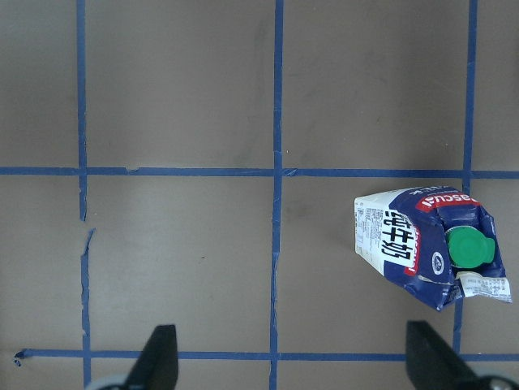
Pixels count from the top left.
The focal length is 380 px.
[request] Along the gripper's pointing direction, would the green cap at (471, 249) lie beyond a 6 centimetres advance? Answer yes or no.
[reply] yes
[request] How far should the hand move laterally to line up with the green cap at (471, 249)?
[reply] right: 14.8 centimetres
[request] how much up/down does the arm need to go, in the gripper's own frame, to face the green cap at (471, 249) straight on
[reply] up: 0.2 centimetres
